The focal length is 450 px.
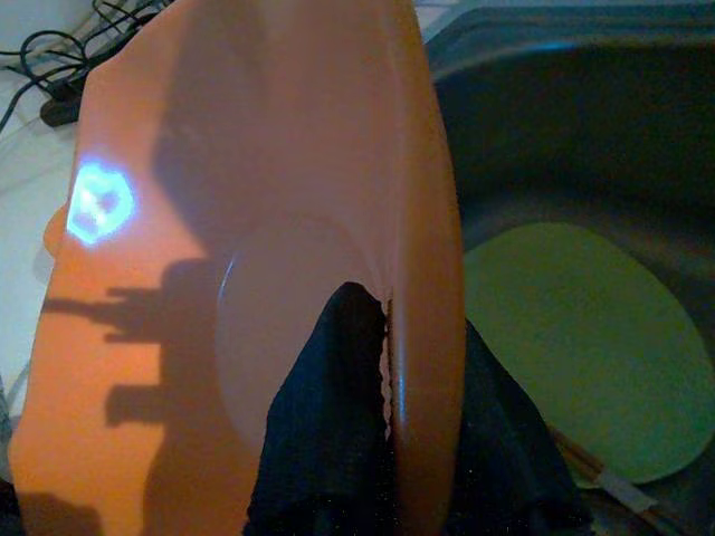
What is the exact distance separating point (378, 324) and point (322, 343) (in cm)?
1.2

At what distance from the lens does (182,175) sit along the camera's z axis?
0.599ft

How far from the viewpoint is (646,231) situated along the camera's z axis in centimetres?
37.7

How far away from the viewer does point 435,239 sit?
0.213 ft

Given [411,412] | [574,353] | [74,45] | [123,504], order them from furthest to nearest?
[74,45] > [574,353] > [123,504] > [411,412]

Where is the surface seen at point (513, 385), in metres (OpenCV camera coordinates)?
(0.023, 0.018, 0.066)

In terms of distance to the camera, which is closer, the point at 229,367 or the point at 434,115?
the point at 434,115

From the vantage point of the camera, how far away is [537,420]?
63 millimetres

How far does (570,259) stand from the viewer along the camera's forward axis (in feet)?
1.297

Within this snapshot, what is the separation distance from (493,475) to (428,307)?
0.023 m

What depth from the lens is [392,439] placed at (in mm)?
61

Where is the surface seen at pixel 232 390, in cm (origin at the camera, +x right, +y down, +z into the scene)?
(-4.6, 4.8, 16.5)

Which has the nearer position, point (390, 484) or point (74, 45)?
point (390, 484)

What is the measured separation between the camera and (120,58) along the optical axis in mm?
175

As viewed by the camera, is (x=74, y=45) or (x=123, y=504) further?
(x=74, y=45)

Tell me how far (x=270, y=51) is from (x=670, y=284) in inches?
14.53

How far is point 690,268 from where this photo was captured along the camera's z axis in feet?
1.170

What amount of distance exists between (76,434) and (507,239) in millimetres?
379

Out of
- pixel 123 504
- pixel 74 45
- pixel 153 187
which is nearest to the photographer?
pixel 123 504

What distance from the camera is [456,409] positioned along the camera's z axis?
0.203ft

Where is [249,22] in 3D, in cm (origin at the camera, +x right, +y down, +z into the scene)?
(-3.2, -7.2, 13.3)

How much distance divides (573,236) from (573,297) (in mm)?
66

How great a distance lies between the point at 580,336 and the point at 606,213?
121 millimetres
